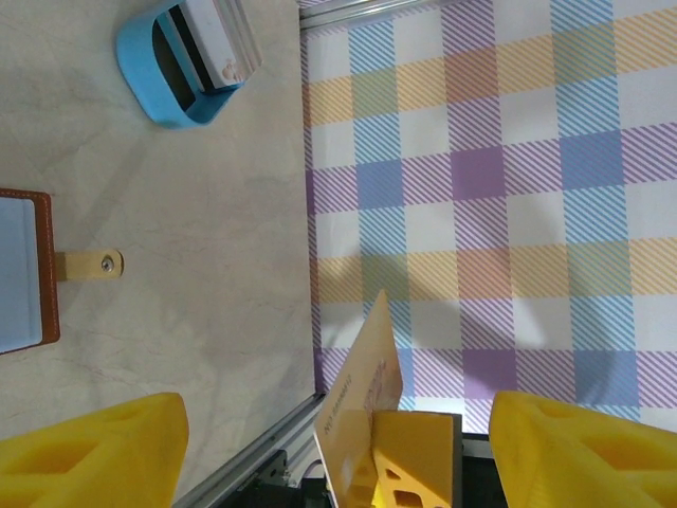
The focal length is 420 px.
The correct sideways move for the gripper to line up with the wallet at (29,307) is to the left.
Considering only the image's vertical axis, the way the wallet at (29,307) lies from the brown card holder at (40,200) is down.
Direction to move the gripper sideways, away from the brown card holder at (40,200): right.
